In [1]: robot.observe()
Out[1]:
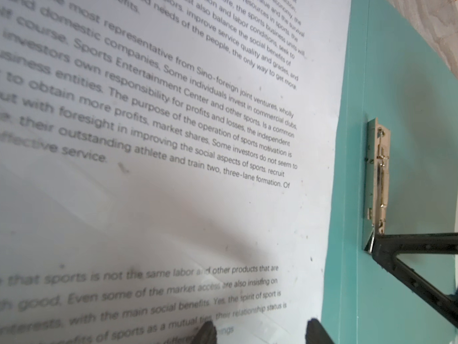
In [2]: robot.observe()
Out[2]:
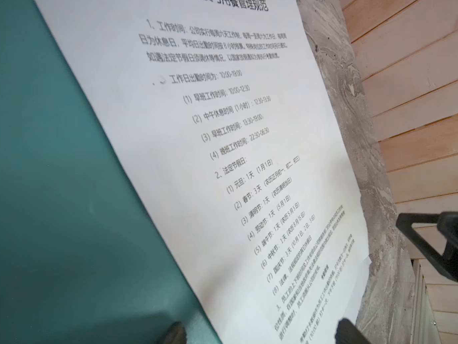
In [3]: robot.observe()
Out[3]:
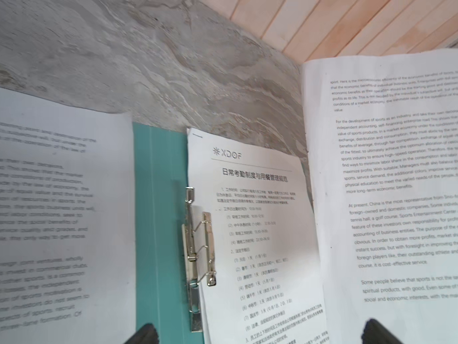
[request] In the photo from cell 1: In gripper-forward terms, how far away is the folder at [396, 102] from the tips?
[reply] 6.7 inches
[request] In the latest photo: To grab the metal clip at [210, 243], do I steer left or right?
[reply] left
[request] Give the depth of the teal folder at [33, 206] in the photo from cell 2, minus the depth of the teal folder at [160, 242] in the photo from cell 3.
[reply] -5.9 inches
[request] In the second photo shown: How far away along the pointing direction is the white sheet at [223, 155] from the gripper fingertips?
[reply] 2.7 inches
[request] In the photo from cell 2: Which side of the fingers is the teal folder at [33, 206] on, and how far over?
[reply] 2.7 inches to the left
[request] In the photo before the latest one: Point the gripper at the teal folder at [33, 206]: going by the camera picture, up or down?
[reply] up
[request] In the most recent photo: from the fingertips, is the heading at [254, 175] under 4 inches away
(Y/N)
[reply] N
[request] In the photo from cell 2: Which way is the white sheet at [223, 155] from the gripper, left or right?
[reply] left
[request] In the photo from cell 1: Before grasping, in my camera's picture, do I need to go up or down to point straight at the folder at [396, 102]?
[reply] up
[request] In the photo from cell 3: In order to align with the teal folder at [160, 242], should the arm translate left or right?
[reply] left
